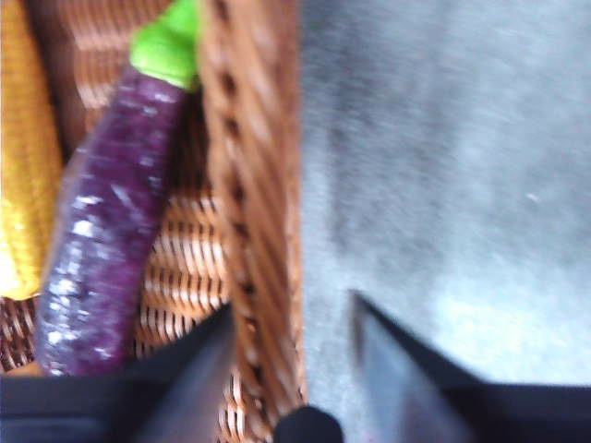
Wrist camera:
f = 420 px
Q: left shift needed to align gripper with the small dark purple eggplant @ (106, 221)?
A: Yes
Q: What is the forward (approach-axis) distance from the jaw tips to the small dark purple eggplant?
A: 14 mm
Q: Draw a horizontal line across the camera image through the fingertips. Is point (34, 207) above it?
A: Yes
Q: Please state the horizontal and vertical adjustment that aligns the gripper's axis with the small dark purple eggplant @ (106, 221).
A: Left: 61 mm, up: 26 mm
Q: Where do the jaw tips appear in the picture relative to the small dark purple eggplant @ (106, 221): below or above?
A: Below
